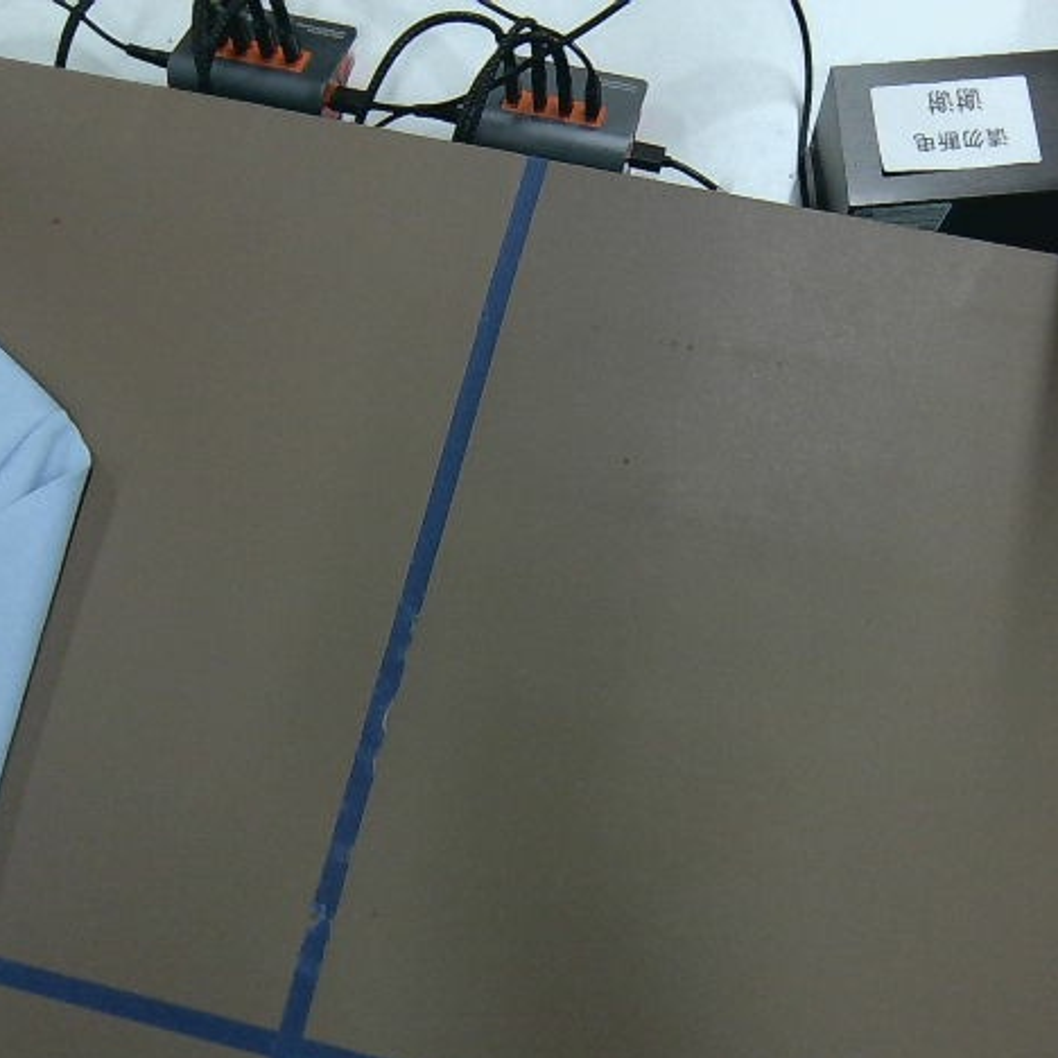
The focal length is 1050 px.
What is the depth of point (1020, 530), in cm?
45.1
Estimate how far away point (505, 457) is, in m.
0.464
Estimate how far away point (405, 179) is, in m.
0.494
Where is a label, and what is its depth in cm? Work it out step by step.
Location: (961, 123)
Edges: (878, 132), (1033, 118)
Size in pixels = √((1033 - 878)² + (132 - 118)²) = 156 px
Actual size ≈ 7.9 cm
Distance from the camera = focal length × actual size / size in pixels = 1050 × 7.9 / 156 = 53.2 cm
